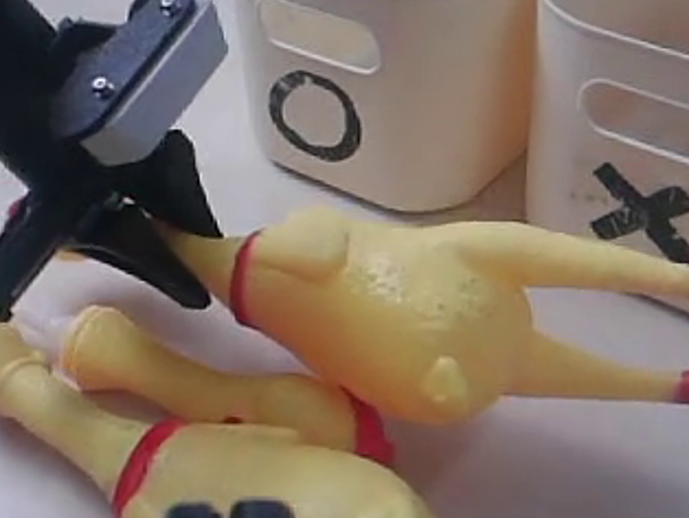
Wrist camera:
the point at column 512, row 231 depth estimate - 42 cm
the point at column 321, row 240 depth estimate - 43 cm
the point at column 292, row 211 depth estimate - 63 cm
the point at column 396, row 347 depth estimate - 41 cm
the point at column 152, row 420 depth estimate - 50 cm
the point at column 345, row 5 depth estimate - 54 cm
